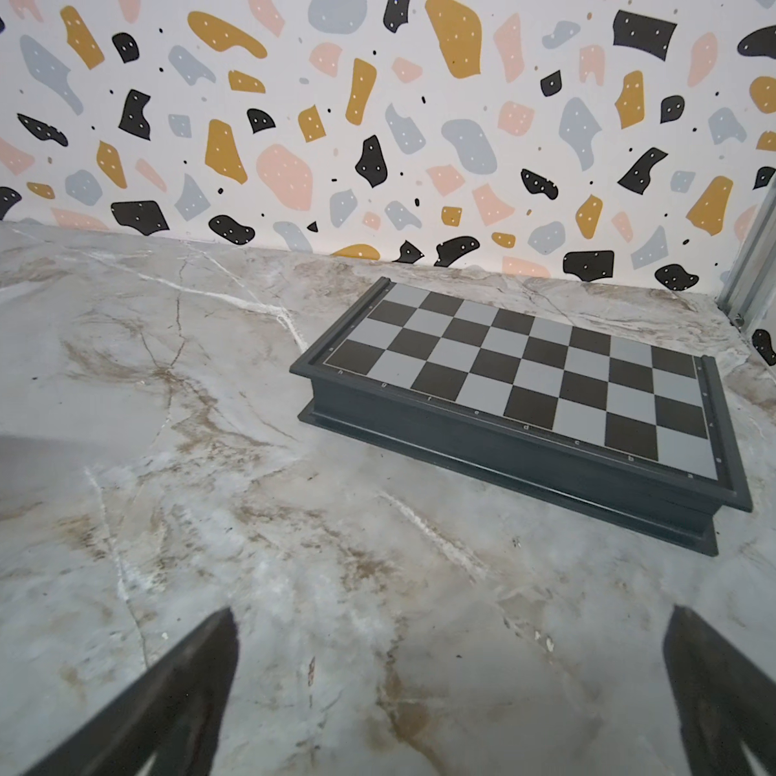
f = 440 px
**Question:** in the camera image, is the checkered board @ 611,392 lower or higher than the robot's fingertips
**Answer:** The checkered board @ 611,392 is higher in the camera image.

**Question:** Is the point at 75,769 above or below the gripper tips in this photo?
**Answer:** In the photo, the point at 75,769 is below the gripper tips.

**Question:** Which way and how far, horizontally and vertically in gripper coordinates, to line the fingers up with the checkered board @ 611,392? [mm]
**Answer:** Move 92 mm to the right and 31 mm down.

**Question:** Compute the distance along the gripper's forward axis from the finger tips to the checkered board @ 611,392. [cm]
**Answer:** 16.9 cm more.

